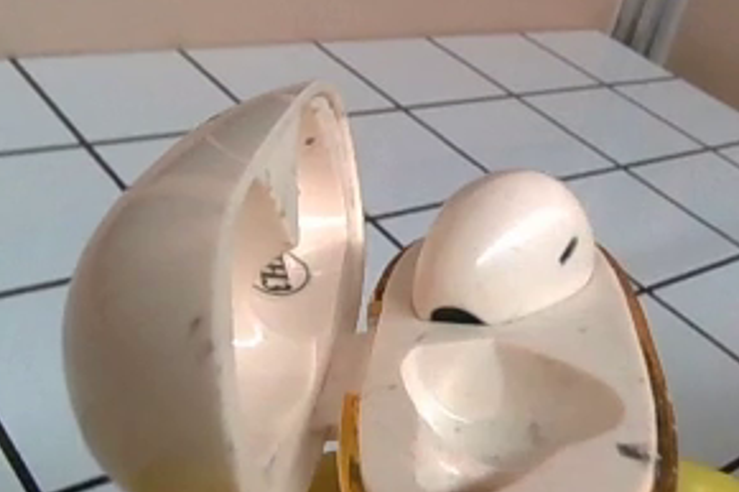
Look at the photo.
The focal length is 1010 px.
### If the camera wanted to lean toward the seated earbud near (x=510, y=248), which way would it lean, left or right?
Right

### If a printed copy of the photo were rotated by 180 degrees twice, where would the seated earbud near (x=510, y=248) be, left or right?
Right

